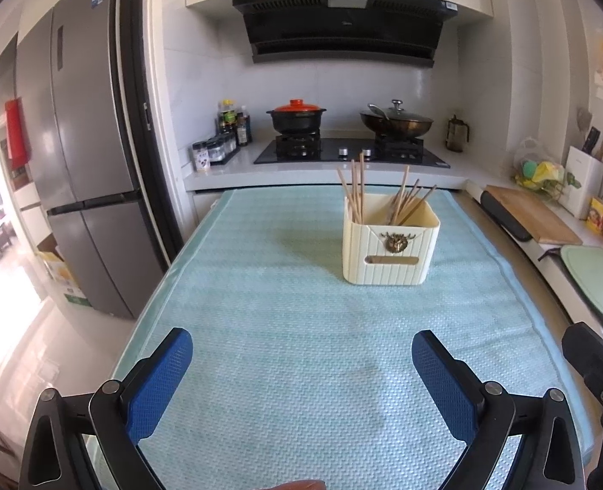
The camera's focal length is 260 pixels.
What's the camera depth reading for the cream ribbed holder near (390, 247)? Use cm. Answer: ~41 cm
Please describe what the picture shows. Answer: The picture shows a kitchen in which two gripper arms with blue pads face a cloth-covered table holding a cream container of wooden sticks, with cookware on a stove behind it and a grey refrigerator to the left.
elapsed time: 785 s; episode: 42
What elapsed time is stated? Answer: 785 s
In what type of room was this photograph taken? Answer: A kitchen.
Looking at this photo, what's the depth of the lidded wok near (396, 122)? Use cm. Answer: ~88 cm
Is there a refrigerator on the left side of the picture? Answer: Yes, there is.
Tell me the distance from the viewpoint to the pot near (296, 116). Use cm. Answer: ~96 cm
